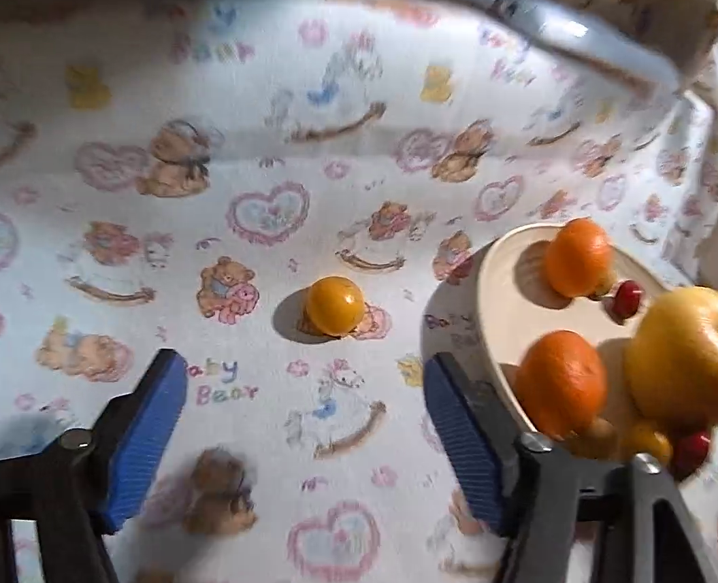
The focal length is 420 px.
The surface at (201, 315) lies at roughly 19.0 centimeters from the camera.
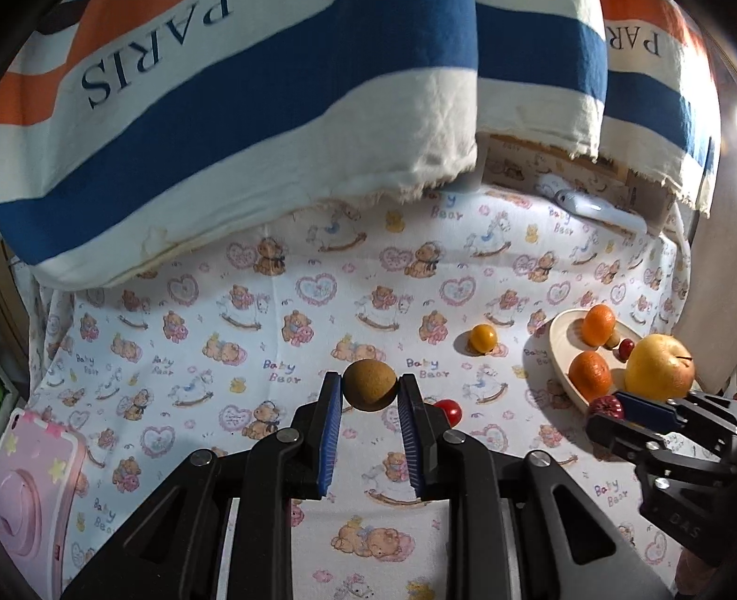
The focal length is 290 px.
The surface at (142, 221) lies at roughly 14.1 centimeters from the camera.
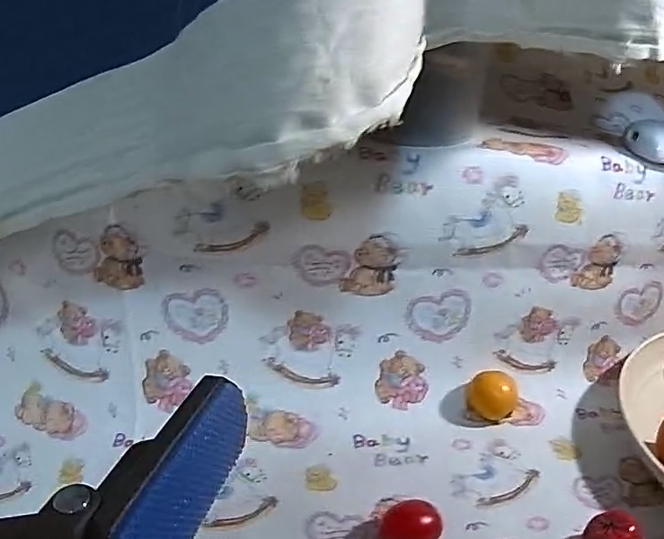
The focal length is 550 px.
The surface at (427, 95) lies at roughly 25.8 centimeters from the camera.
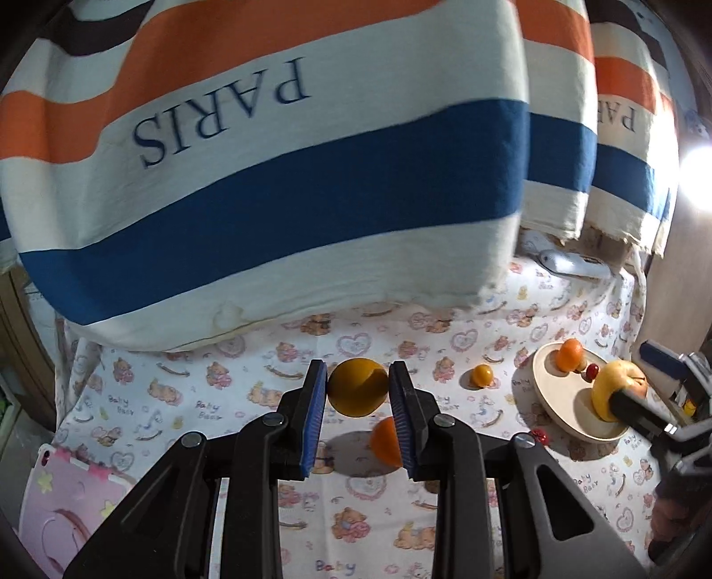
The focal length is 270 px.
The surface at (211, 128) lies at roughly 13.5 centimeters from the camera.
